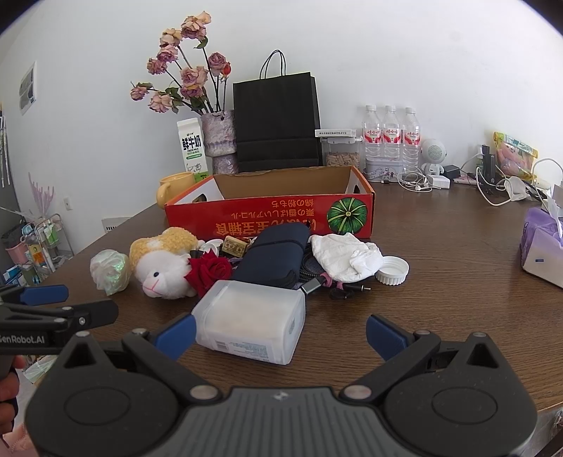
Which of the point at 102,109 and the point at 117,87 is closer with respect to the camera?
the point at 117,87

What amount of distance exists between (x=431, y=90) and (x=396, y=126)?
195 millimetres

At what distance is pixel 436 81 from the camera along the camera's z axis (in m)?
0.59

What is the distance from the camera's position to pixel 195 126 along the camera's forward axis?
0.73 meters

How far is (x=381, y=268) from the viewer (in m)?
0.29

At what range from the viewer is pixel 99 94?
2.868ft

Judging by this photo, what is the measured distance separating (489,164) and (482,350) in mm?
862

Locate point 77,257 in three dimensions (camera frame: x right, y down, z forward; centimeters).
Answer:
(-44.4, 0.7, 43.9)

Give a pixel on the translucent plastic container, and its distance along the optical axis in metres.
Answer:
[252,322], 0.195 metres

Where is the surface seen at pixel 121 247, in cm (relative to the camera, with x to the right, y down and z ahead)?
(-31.7, -1.3, 44.8)

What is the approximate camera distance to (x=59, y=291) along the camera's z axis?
0.641 feet

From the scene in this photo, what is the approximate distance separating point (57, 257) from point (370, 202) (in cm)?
213.9

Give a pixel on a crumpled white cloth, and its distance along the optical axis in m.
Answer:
(347,260), 0.272 m

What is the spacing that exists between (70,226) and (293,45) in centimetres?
176.0

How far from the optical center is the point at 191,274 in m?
0.27

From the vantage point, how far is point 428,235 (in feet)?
1.25

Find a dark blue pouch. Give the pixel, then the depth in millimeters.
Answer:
(273, 255), 281 millimeters

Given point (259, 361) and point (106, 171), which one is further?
point (106, 171)

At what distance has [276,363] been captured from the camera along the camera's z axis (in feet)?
0.64

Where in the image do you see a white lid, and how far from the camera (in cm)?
(392, 271), 27.9 cm

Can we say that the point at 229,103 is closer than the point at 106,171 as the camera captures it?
Yes
